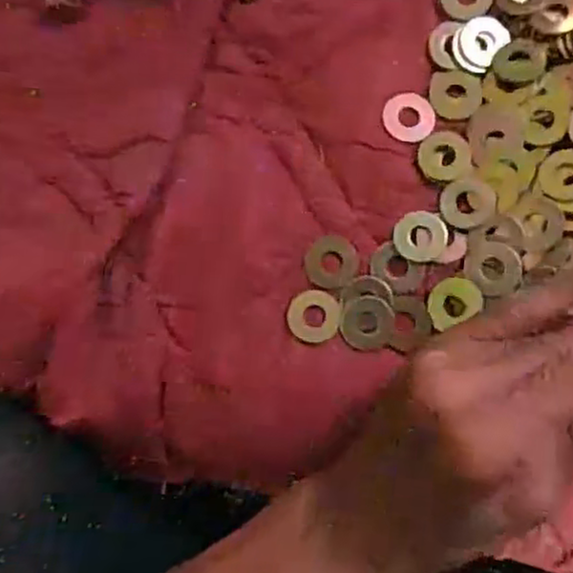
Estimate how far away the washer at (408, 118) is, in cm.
32.8
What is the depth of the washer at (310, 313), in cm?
32.1
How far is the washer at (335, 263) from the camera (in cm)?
32.1
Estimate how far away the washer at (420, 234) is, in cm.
32.0
